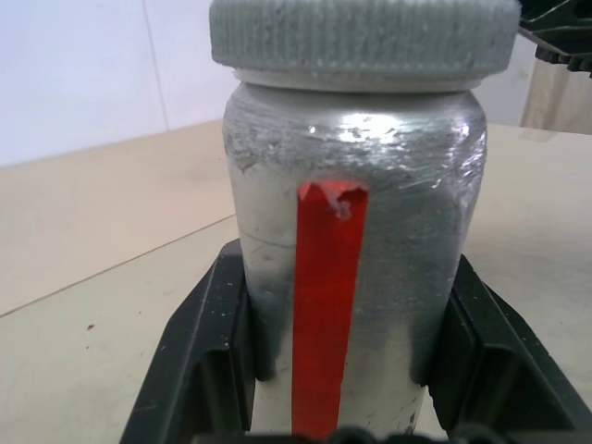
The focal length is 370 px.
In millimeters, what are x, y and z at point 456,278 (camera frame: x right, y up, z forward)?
(32, -11, 72)

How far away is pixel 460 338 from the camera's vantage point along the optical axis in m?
0.063

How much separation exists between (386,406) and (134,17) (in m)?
0.702

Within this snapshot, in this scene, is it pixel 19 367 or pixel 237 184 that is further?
pixel 19 367

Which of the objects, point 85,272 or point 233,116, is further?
point 85,272

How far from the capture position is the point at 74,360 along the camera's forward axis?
8.12 inches

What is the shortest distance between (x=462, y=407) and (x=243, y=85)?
0.226 ft

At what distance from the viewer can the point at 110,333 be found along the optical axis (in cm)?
22.5

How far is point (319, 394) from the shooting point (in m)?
0.069

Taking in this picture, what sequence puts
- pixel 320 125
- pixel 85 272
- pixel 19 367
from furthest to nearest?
pixel 85 272 > pixel 19 367 > pixel 320 125

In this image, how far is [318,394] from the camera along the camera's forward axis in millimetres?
69

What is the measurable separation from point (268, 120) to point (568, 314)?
0.813ft

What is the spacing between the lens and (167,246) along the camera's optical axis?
31.6cm

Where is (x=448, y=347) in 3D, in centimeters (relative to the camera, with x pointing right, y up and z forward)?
(2.8, -2.3, 6.7)

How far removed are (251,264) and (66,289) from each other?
0.263 m

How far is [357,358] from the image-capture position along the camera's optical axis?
6.5cm

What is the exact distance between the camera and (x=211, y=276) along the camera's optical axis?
72 mm

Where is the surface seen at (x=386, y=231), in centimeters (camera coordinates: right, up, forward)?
(1.4, -0.1, 5.6)

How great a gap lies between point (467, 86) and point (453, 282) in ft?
0.118

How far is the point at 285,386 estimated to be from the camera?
0.237ft

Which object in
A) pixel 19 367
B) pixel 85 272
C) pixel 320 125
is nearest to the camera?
pixel 320 125
